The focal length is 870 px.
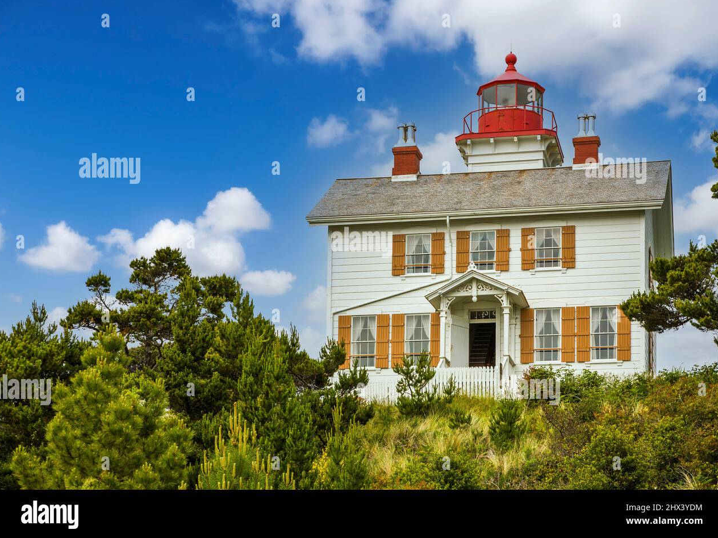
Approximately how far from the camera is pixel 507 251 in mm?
24830

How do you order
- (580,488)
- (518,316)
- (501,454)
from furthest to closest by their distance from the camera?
(518,316), (501,454), (580,488)

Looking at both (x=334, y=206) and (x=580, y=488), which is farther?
(x=334, y=206)

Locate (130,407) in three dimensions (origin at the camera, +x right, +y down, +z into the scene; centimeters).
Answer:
(-348, 211, 1326)

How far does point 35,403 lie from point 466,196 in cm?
1463

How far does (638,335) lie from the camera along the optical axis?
23070 millimetres

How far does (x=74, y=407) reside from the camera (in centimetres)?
1345

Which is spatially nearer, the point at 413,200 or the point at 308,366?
the point at 308,366

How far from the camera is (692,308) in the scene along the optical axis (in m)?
17.2

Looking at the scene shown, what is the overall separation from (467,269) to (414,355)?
2848mm

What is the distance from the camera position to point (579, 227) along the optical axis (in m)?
24.4

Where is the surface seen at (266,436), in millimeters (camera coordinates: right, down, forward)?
(-1495, 2718, 14052)

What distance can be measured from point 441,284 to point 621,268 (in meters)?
5.01

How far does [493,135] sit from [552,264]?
8009 mm

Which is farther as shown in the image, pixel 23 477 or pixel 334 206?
pixel 334 206

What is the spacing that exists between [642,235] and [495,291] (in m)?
4.46

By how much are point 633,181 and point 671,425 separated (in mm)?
11963

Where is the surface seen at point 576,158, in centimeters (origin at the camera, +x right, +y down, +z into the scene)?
(686, -349, 2737)

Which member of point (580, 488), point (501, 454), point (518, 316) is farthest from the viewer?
point (518, 316)

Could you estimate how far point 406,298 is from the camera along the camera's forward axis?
25.2m

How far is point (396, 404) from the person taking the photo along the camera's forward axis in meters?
18.7

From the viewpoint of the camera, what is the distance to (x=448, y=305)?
23461mm

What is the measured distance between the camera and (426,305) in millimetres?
24884
